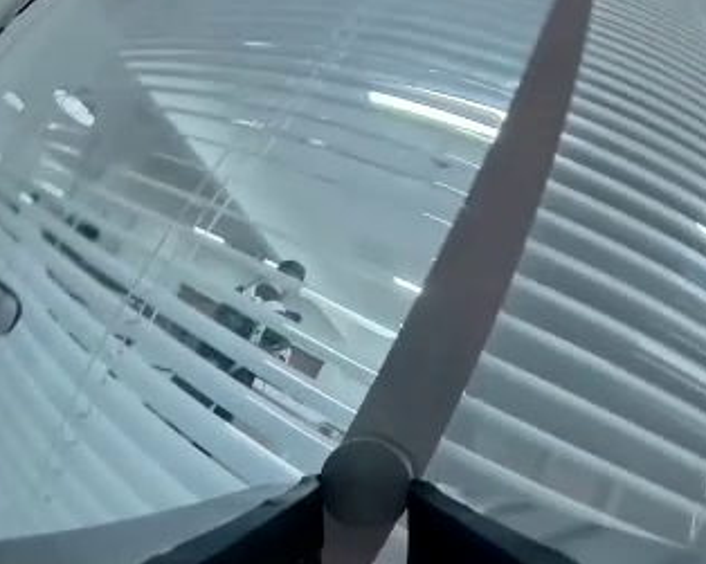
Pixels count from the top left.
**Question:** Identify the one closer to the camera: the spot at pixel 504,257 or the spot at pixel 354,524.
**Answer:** spot at pixel 354,524

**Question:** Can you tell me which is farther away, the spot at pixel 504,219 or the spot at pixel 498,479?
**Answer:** spot at pixel 504,219

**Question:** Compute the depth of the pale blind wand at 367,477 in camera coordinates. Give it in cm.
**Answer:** 10.7

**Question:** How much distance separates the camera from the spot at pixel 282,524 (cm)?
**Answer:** 7.6

